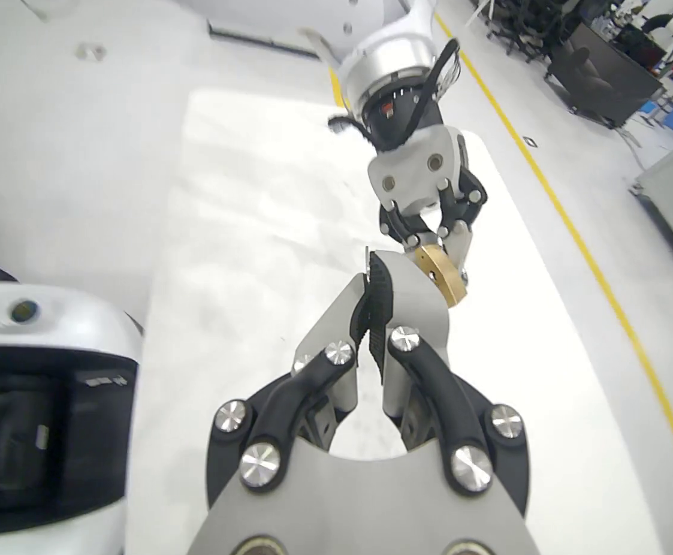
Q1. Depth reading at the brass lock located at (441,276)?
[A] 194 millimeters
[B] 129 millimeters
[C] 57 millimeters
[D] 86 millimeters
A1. A

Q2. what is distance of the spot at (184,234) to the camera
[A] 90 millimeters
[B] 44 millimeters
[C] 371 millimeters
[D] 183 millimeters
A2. C

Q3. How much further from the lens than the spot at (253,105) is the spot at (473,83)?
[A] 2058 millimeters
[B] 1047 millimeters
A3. A

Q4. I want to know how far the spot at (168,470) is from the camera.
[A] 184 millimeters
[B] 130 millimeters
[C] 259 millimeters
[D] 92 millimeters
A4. C

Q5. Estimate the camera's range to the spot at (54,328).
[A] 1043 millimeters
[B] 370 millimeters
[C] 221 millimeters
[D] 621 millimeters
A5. D

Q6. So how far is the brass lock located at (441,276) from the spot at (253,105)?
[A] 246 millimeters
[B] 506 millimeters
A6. B

